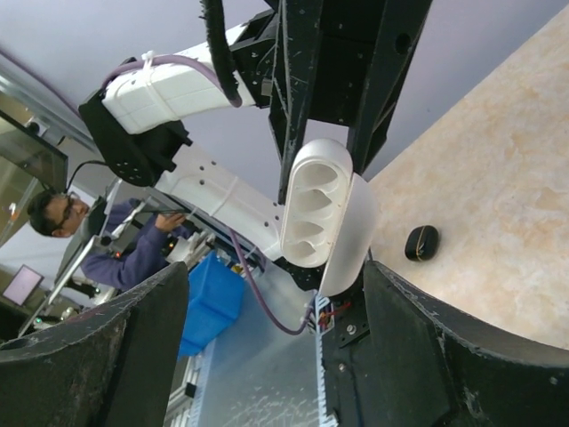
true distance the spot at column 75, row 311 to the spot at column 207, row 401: 277.3 cm
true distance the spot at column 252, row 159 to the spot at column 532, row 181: 53.0 cm
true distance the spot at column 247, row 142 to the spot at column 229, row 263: 37.3 cm
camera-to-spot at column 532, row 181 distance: 46.1 cm
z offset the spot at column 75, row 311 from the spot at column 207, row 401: 228.3 cm
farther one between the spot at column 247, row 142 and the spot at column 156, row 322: the spot at column 247, row 142
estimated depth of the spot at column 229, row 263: 104.3 cm
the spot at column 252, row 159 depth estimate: 83.5 cm
